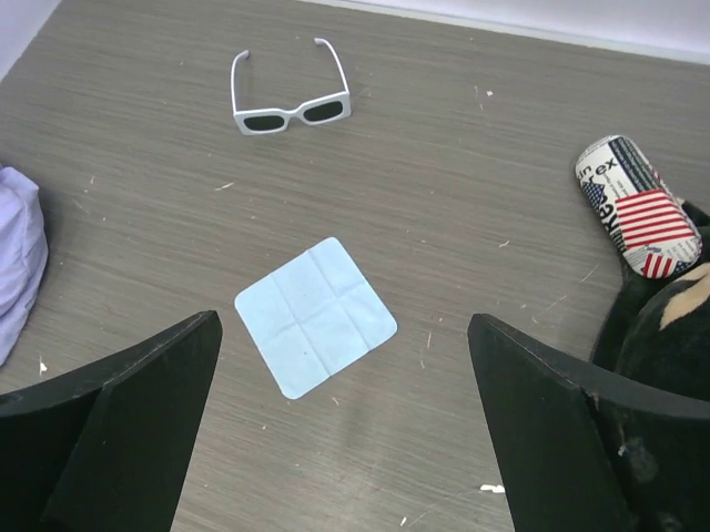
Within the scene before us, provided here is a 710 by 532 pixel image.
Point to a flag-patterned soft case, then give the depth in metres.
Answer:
[638, 205], 0.425 metres

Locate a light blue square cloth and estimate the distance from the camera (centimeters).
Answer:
(315, 317), 47.3 centimeters

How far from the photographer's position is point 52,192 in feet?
1.880

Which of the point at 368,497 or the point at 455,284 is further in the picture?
the point at 455,284

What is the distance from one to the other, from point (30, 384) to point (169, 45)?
0.500m

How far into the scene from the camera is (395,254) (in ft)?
1.604

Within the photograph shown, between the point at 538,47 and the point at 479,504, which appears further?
the point at 538,47

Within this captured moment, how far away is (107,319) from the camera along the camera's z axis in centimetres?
49.9

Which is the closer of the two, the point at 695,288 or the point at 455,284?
the point at 695,288

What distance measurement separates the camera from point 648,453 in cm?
6.2

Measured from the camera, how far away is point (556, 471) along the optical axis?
0.292ft

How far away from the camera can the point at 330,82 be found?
586mm

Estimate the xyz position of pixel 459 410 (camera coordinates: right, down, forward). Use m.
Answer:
(0.108, 0.136, 0.424)

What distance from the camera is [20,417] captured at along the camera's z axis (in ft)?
0.202

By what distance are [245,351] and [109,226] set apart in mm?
250

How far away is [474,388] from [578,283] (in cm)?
15.8

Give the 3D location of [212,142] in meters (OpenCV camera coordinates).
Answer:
(-0.180, -0.170, 0.573)

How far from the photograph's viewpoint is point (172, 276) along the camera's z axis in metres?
0.509
